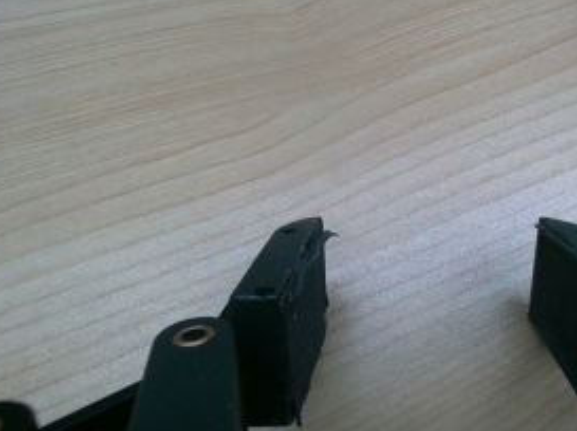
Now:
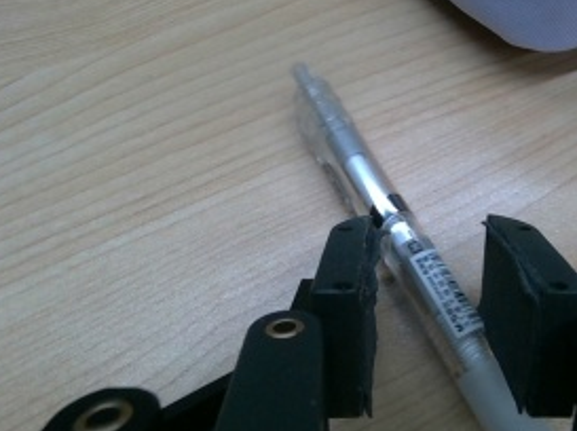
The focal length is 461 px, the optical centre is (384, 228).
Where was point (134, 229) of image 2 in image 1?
[455, 296]
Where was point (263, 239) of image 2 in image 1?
out of view
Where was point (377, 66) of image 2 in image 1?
out of view
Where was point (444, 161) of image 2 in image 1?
out of view
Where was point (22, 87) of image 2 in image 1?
[284, 124]
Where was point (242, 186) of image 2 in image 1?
hidden
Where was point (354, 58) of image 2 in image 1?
out of view
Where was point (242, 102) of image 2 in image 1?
[530, 156]
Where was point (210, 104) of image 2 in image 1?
[496, 156]
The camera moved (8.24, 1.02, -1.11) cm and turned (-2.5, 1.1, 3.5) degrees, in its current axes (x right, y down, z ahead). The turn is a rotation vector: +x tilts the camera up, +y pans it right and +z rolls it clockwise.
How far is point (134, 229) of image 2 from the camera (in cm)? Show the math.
Match in image 1: (455, 296)
Lens distortion: small
Corrected for the turn = (455, 296) rotated by (2.5, -1.1, -3.5) degrees = (449, 271)
Disparity in x = 449 - 134 = 315 px
Pixels from centre = 449 - 384 = 65 px
Depth = (focal length * move right - pixels from centre * move ahead) / disparity = (461 * 8.24 - 65 * (-1.11)) / 315 = (3798.64 - (-72.15)) / 315 = 3870.79 / 315 = 12.3 cm
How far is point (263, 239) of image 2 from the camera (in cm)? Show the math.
Match in image 1: out of view, so can't triangulate
Depth: about 12.0 cm
